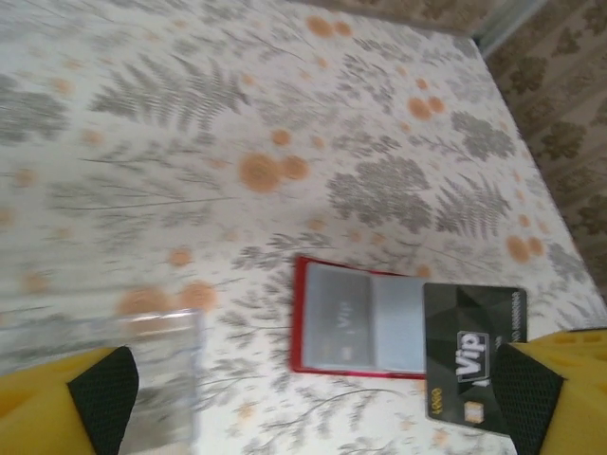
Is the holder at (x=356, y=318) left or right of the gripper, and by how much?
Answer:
Right 0.044 meters.
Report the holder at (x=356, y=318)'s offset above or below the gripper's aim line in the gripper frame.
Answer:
Down 0.156 meters.
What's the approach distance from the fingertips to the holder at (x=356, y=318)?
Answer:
0.207 meters.
